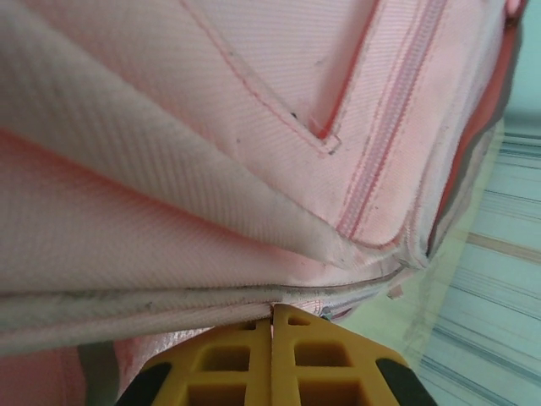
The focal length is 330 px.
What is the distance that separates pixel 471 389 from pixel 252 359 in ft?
2.687

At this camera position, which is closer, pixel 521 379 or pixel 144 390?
pixel 144 390

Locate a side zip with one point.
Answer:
(380, 144)

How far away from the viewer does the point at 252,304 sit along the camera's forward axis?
83 mm

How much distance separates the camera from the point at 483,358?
0.674 metres

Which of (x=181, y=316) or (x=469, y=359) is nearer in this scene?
(x=181, y=316)

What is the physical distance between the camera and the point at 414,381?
0.186 ft

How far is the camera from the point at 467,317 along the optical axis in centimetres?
71.2

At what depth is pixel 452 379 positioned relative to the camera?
2.266 feet

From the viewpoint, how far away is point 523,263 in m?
0.688

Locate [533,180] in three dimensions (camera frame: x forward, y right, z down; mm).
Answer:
(724, 593, -45)

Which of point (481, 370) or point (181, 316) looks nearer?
point (181, 316)

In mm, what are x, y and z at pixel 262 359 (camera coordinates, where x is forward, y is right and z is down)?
(65, -1, 31)

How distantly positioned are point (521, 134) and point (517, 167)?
83 millimetres

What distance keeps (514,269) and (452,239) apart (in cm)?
22.1

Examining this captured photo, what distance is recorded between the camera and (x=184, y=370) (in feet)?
0.201

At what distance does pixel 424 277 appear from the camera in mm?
514

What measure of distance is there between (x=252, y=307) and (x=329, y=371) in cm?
2.7
